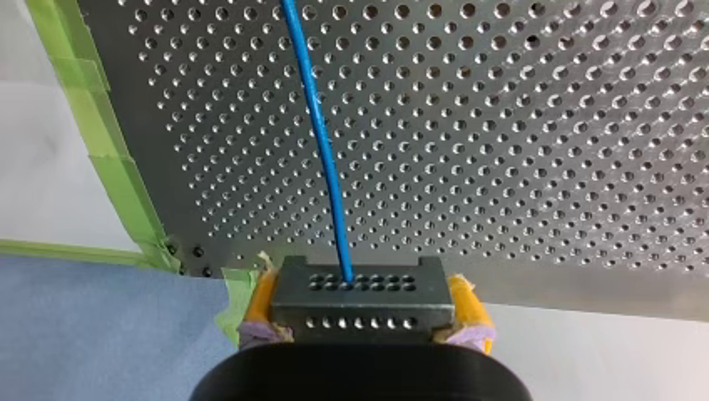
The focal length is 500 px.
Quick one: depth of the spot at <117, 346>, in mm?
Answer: Roughly 697 mm from the viewpoint.
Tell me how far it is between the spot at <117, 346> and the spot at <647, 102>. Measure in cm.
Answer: About 68.5 cm.
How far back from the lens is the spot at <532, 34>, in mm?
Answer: It's 310 mm away.
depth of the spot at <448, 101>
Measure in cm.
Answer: The depth is 34.9 cm.
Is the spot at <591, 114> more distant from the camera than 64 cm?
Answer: no
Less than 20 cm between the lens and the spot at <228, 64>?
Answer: no
